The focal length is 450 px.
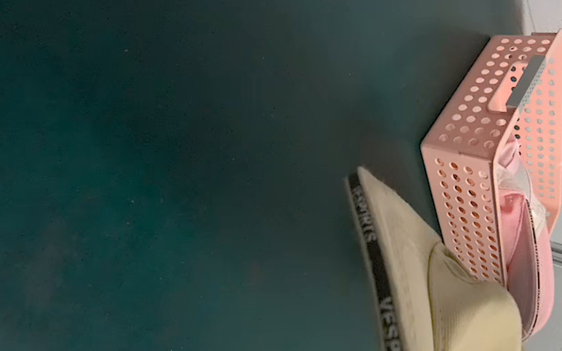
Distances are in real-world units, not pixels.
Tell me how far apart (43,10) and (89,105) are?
36 mm

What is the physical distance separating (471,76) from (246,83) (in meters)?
0.291

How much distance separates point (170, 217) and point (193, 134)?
0.134ft

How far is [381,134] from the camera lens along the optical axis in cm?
37.2

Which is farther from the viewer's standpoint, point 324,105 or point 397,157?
point 397,157

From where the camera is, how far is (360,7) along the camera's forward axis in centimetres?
32.3

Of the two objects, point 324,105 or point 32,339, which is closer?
point 32,339

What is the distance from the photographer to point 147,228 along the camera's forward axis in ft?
0.812

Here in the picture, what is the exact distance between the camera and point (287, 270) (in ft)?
1.063

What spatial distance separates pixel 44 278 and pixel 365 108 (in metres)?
0.224

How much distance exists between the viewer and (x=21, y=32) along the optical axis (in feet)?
0.655

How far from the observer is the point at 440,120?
16.84 inches

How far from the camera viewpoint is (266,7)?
27.0 centimetres

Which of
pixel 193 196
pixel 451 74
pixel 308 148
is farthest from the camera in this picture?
pixel 451 74

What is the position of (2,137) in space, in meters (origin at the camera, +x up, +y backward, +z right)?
(0.013, -0.202, -0.097)

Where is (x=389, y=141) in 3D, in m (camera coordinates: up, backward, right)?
(0.028, -0.382, 0.093)

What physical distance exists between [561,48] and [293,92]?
1.138ft

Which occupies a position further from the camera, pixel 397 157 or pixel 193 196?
pixel 397 157

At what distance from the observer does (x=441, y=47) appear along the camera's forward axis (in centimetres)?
41.3

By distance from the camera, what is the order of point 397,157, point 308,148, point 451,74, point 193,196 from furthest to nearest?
1. point 451,74
2. point 397,157
3. point 308,148
4. point 193,196

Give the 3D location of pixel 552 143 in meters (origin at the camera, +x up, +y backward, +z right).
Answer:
(0.042, -0.538, 0.359)

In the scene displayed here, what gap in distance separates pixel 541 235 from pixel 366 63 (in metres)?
0.364

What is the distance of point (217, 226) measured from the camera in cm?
27.5
